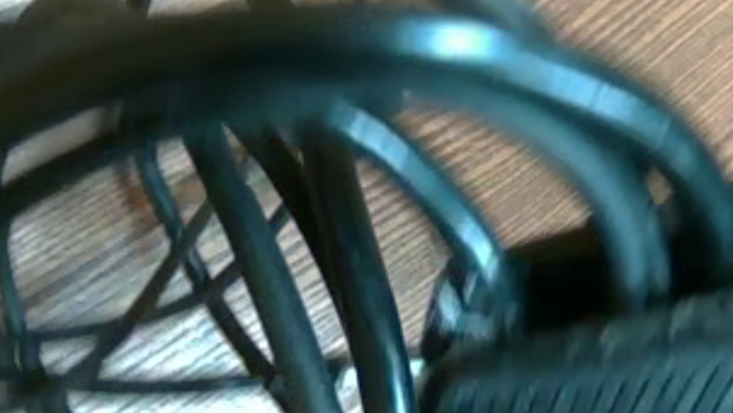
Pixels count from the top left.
Between the spot at 508,329 and the spot at 66,207, the one lying at greater depth is the spot at 66,207.
The picture puts the spot at 724,215 at a depth of 7.2 centimeters.
The range from the camera to the spot at 561,394 is 7.1 centimeters.
The real-world distance between the spot at 561,394 and the spot at 724,215 is approximately 2.3 centimeters.
The range from the camera to the spot at 447,295 is 7.8 centimeters.
